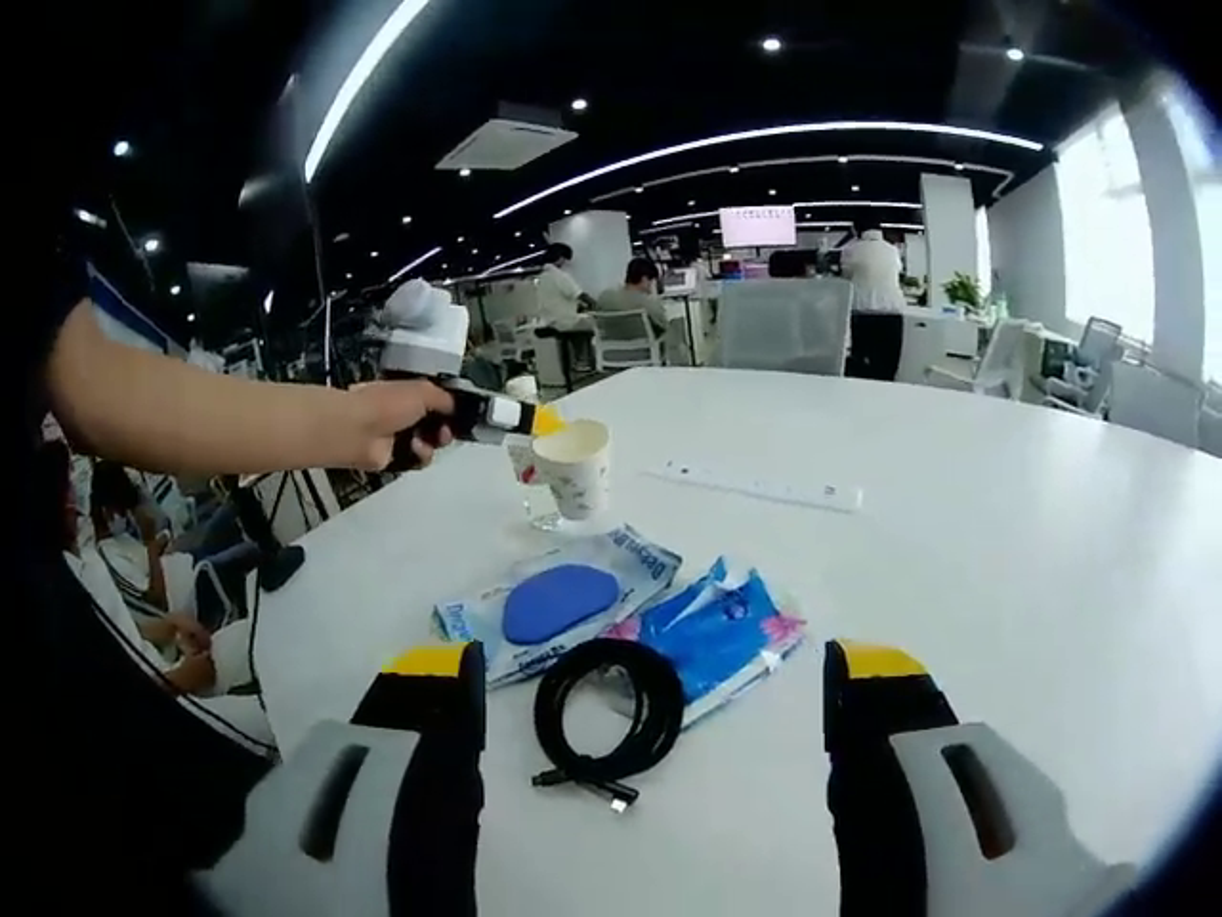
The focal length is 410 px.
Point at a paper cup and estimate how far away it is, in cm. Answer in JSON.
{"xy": [569, 457], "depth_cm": 37.6}
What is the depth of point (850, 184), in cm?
409.3
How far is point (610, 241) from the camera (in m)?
4.877
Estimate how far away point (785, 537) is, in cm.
40.5
